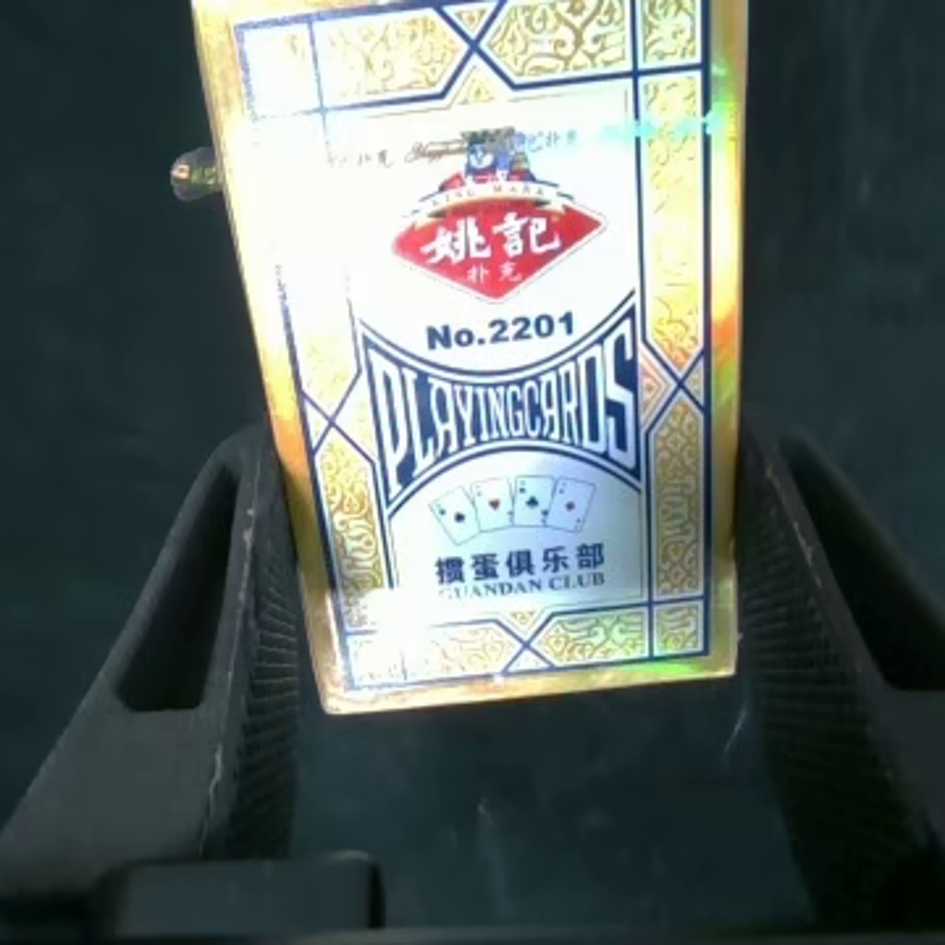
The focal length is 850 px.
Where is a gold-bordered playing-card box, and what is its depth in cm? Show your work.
Location: (484, 148)
Endpoints: (261, 355), (738, 355)
Apparent size = 738 − 261 = 477 px
True size ≈ 6.3 cm
Depth = focal length × true size ÷ apparent size = 850 × 6.3 ÷ 477 = 11.2 cm
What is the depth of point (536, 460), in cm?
11.7
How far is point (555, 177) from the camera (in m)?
0.104
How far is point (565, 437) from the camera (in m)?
0.116
